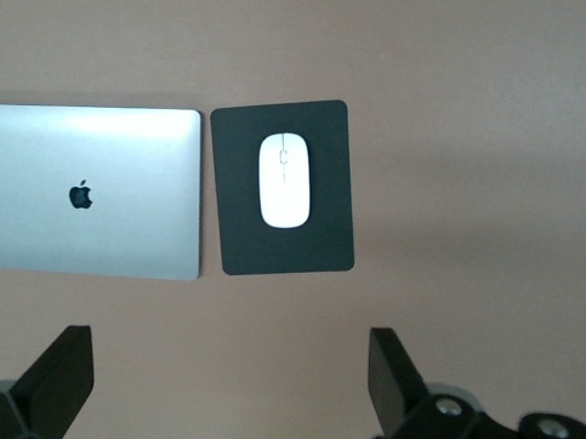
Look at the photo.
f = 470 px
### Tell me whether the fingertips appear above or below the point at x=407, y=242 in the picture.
below

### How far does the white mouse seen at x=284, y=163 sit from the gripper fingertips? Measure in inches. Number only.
15.8

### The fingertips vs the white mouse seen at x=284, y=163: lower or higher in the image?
lower

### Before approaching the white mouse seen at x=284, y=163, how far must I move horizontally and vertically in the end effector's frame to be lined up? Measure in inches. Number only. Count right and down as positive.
1.5, -1.6

